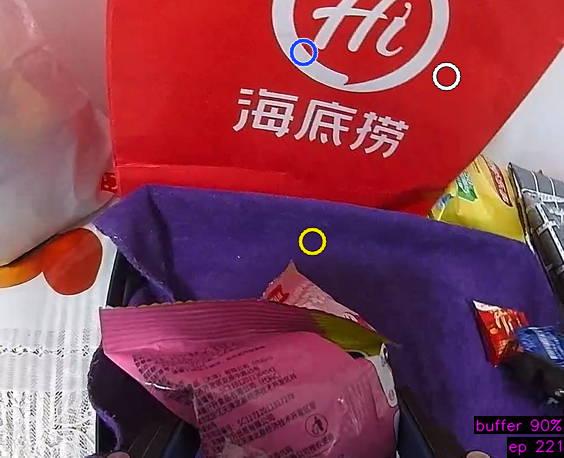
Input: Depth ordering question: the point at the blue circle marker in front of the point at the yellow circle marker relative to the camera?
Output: Yes
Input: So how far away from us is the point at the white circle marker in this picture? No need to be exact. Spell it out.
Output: Six inches
